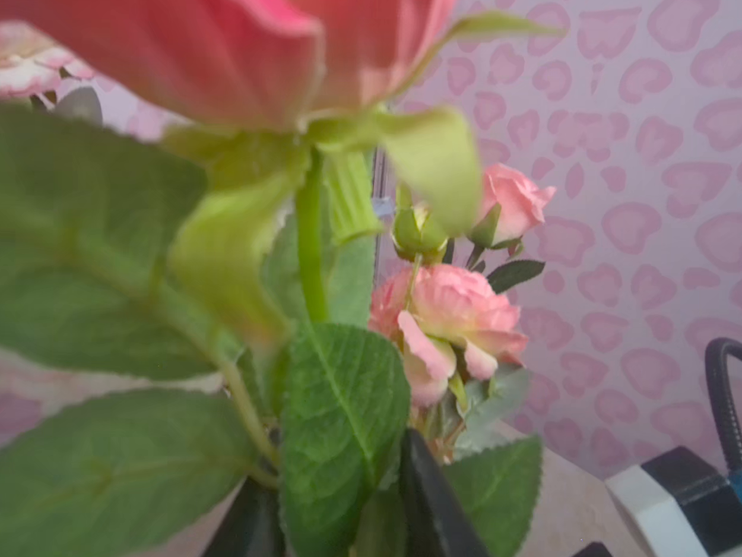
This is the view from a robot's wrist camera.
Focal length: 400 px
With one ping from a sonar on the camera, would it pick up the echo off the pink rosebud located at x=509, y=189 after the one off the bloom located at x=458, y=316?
yes
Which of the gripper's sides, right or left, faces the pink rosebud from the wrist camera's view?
right
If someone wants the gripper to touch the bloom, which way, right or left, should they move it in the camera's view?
right
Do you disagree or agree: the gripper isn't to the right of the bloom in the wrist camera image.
agree
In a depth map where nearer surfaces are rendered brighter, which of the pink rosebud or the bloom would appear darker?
the pink rosebud
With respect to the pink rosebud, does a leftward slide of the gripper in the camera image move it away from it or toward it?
away from it
